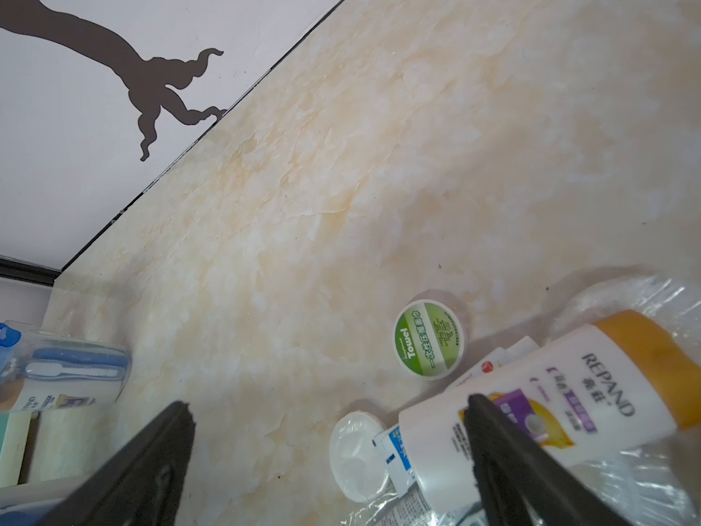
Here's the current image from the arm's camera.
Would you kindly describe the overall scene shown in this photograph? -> The photograph looks down on a cream, marble-patterned surface beside a white panel bearing a dark brown, branch-like decoration. A white bottle with an orange cap lies at the lower right among clear plastic packaging, near a small round item with a green top and a white cup-like item. A clear container lies at the left, and two dark gripper fingers extend in from the bottom edge.
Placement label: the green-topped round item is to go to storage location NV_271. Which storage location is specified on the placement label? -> The specified storage location is NV_271.
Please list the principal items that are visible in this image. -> Visible are a white bottle with an orange cap, a small round green-topped item, a white cup-like item, clear plastic packaging, a clear container and two dark gripper fingers.
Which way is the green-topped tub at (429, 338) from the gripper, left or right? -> Right
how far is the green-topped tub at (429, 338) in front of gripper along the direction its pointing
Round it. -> About 9 cm
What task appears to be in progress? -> Possibly picking up or sorting small household items.
